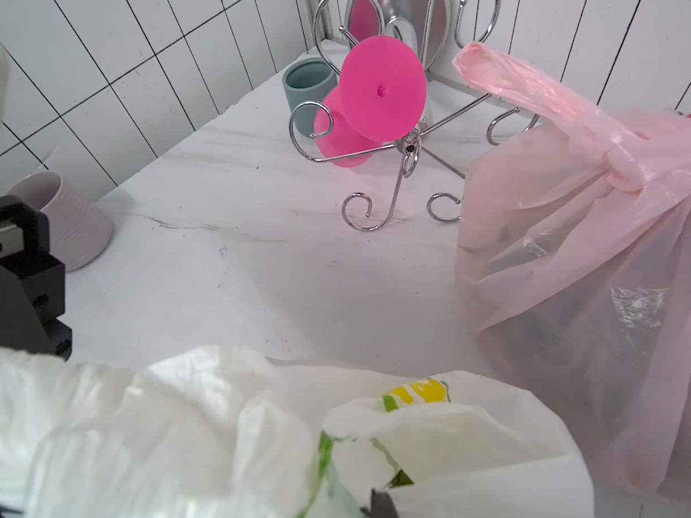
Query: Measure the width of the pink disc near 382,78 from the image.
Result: 74mm.
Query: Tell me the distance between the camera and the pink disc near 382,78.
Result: 319mm.
